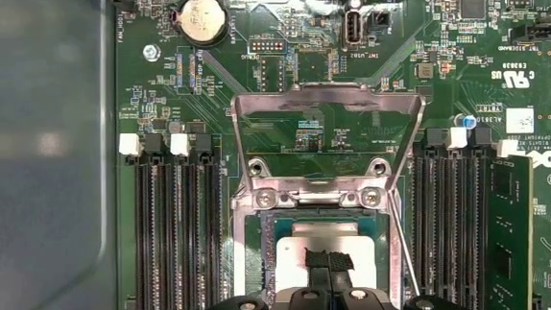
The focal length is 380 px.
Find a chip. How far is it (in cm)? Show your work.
Position in the image: (472, 3)
Endpoints: (461, 6), (485, 6)
Size in the image = 485 - 461 = 24 px
True size ≈ 1.1 cm
Distance from the camera = focal length · true size / size in the image = 380 · 1.1 / 24 = 17.4 cm
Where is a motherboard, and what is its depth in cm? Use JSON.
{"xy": [295, 72], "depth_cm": 17.5}
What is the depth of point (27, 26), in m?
0.12
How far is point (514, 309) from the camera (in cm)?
15.3
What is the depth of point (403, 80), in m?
0.18
